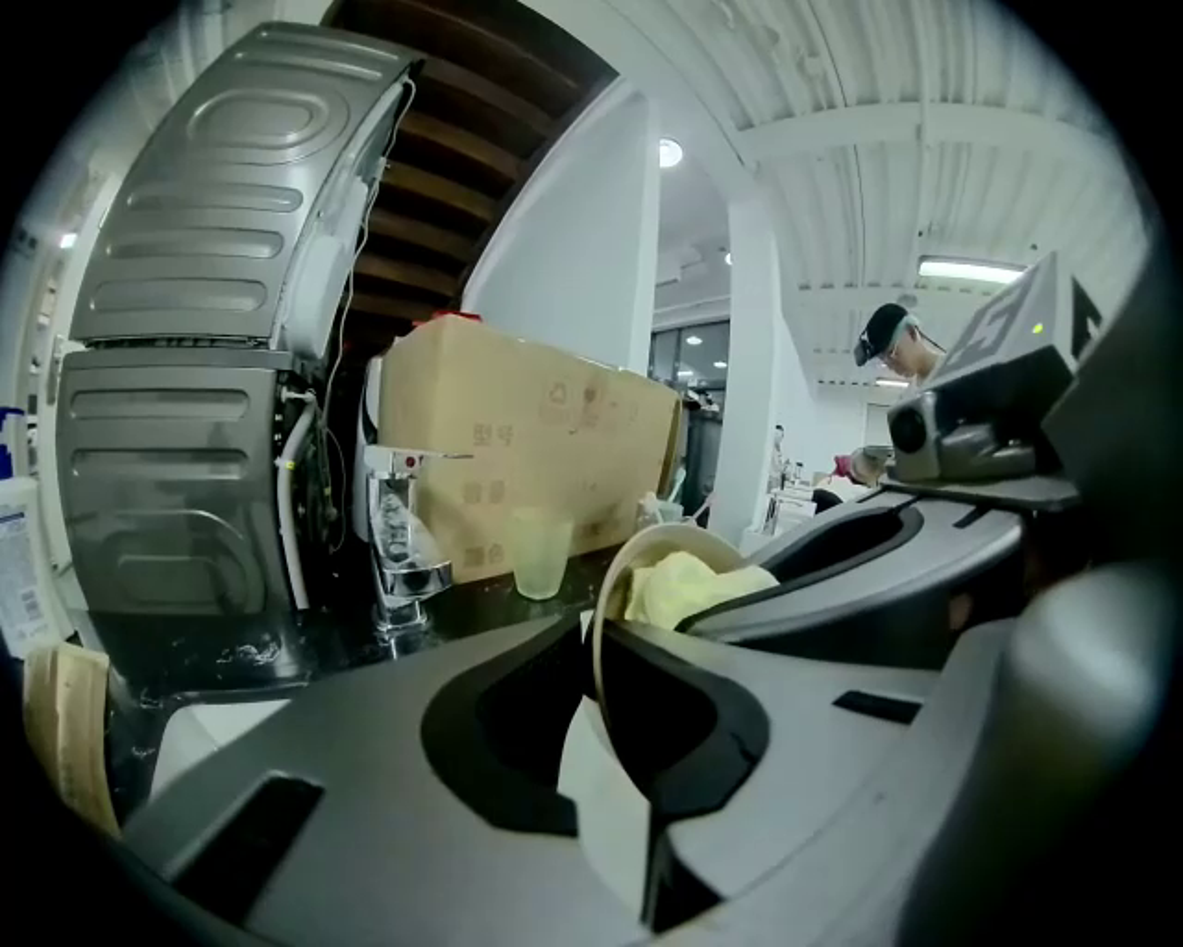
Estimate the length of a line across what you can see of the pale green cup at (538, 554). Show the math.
Physical size ≈ 7.3 cm
Opposite edges: (507, 552), (567, 557)
Apparent size = √((567 - 507)² + (557 - 552)²) = 60 px
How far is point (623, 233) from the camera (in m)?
0.775
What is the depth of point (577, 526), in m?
0.481
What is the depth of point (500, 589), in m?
0.326
